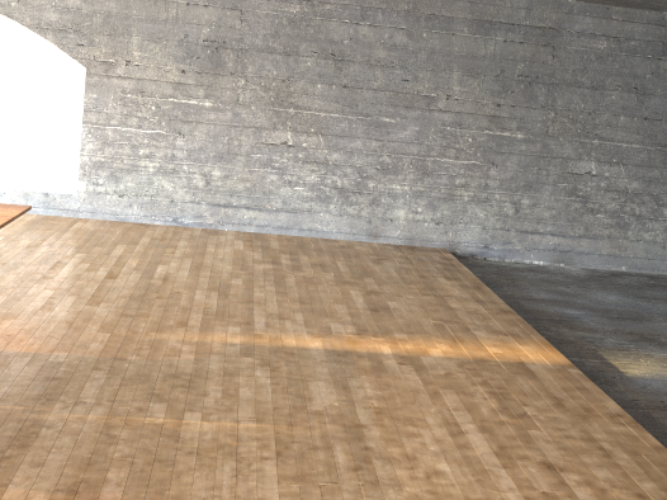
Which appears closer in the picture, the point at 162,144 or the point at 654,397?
the point at 654,397

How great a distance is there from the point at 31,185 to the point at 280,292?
3.93 metres

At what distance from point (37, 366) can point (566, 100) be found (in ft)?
22.0

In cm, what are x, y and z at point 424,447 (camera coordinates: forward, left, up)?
(481, -39, -84)

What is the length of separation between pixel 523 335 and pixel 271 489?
11.1ft

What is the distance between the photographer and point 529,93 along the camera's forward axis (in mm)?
10727

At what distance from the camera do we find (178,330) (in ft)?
21.4

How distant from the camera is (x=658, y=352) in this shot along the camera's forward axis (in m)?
7.47

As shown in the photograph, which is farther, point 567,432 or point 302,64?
point 302,64

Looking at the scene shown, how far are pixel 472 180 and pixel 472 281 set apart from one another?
192cm

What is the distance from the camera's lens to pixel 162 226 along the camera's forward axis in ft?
34.7

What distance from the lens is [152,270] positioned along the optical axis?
8.29 m

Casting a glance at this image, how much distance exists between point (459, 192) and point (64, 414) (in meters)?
6.54

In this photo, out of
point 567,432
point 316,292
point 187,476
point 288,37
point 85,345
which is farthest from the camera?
point 288,37

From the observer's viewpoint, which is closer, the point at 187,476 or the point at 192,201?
the point at 187,476

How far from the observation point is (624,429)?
17.4 feet

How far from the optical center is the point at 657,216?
36.1ft

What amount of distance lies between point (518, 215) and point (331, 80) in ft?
7.37

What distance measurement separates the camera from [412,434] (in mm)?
4968

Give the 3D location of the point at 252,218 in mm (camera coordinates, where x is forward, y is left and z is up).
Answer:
(10719, 757, 297)

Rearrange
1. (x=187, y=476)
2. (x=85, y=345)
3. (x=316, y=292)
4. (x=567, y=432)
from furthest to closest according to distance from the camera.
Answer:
(x=316, y=292)
(x=85, y=345)
(x=567, y=432)
(x=187, y=476)

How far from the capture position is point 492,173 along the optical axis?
10817 millimetres

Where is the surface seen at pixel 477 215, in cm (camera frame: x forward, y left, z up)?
(1087, -141, 34)
